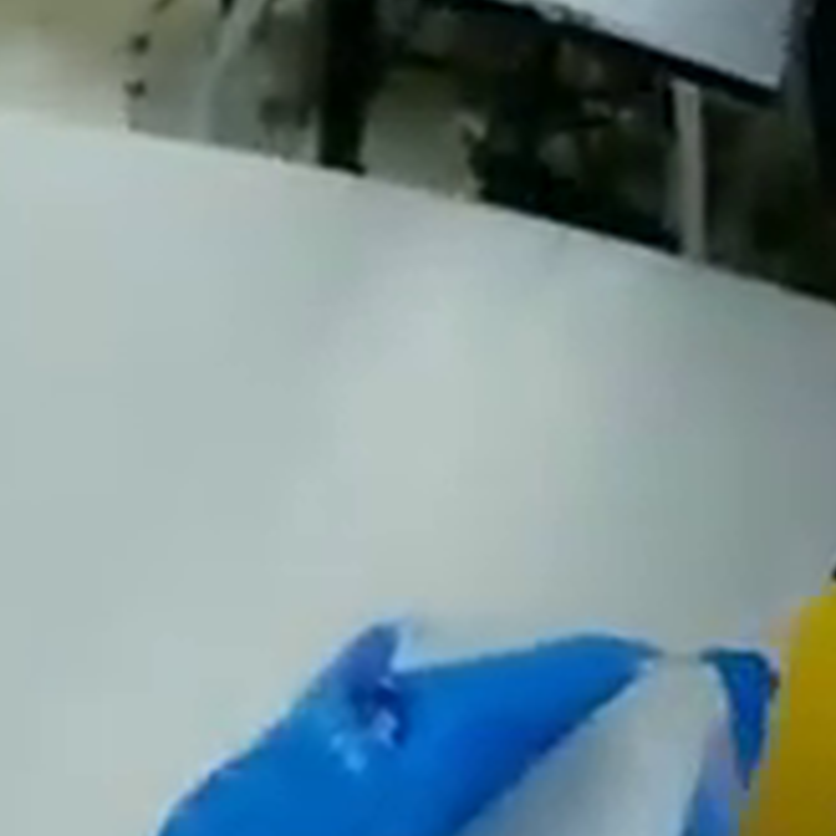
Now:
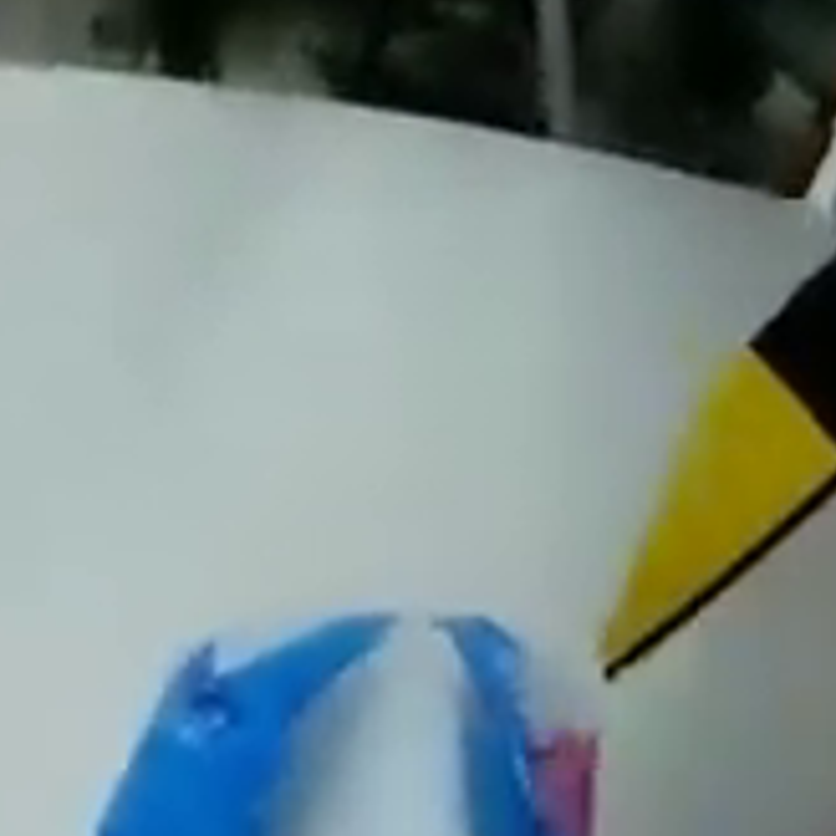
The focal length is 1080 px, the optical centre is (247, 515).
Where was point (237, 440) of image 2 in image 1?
[344, 447]
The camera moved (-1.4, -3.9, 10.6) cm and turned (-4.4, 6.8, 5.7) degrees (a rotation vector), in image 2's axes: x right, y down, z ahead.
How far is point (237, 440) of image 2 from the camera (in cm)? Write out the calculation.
In image 1: (344, 447)
Lens distortion: small
Corrected for the turn = (344, 447) rotated by (4.4, -6.8, -5.7) degrees = (205, 361)
Shift in y = 361 - 440 = -79 px
Pixels from centre = 361 - 515 = -154 px
Depth = (focal length · move down - pixels from centre · move ahead) / shift = (1080 · (-3.9) - (-154) · 10.6) / (-79) = (-4212 - (-1632.4)) / (-79) = -2579.6 / (-79) = 32.7 cm
